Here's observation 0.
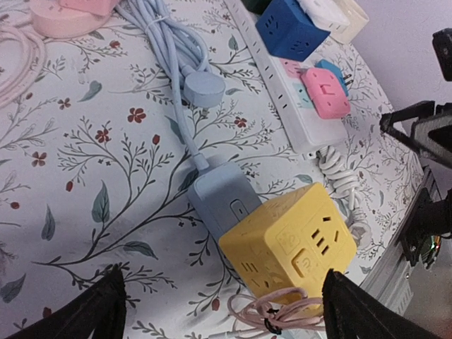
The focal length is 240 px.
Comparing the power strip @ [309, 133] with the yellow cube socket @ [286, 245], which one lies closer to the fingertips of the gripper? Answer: The yellow cube socket
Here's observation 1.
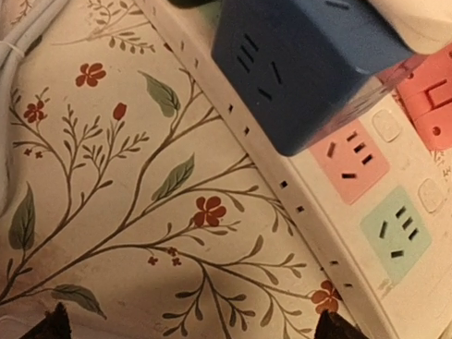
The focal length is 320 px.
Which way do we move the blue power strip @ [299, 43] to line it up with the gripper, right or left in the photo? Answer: Left
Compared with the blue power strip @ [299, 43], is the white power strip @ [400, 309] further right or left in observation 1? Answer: Right
